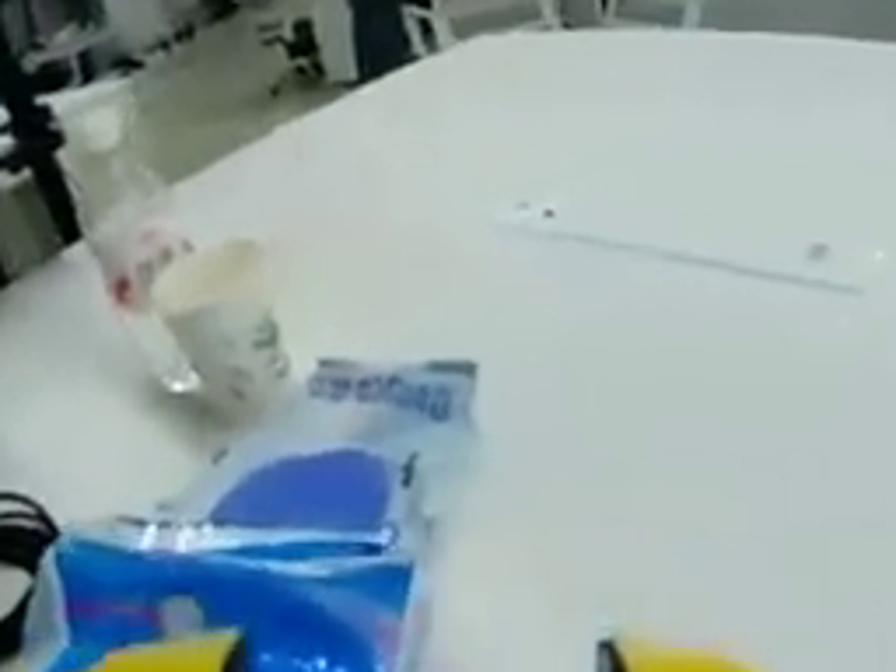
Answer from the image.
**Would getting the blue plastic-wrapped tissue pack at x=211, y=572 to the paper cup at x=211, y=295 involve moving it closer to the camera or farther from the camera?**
farther

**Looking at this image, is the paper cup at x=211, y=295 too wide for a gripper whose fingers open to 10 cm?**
No.

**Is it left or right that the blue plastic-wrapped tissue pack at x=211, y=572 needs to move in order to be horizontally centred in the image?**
right

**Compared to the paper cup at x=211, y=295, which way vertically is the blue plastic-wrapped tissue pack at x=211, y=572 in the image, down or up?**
down

